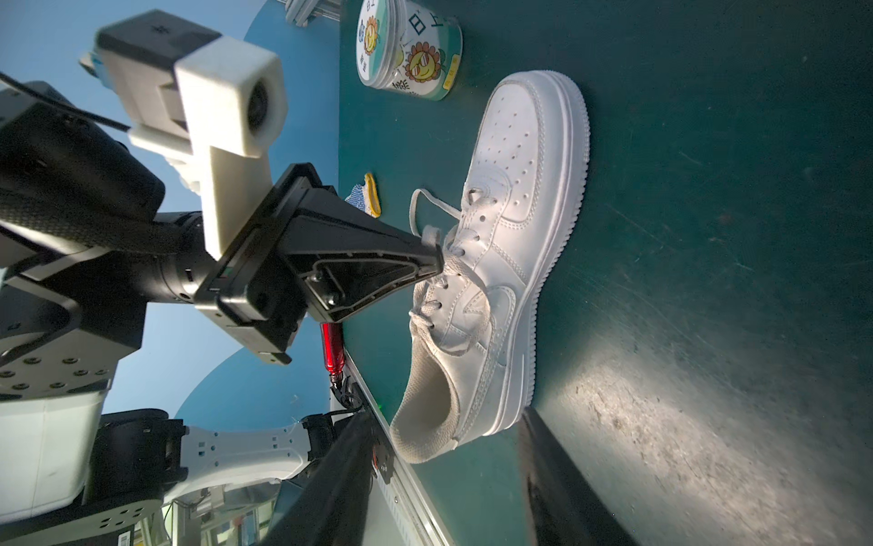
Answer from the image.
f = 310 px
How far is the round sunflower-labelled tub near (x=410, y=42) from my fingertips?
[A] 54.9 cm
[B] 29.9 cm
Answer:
[B]
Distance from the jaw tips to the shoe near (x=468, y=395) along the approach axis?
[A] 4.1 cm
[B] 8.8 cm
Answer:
[B]
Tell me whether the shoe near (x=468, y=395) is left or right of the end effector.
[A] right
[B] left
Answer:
[A]
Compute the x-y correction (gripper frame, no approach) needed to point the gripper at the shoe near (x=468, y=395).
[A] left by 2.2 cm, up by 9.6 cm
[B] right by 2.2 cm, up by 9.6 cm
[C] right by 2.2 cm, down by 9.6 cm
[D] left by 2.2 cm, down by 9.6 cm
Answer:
[C]
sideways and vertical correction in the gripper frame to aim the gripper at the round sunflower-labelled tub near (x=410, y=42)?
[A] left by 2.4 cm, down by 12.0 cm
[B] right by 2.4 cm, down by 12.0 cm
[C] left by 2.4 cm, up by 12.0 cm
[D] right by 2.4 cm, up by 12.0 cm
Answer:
[C]
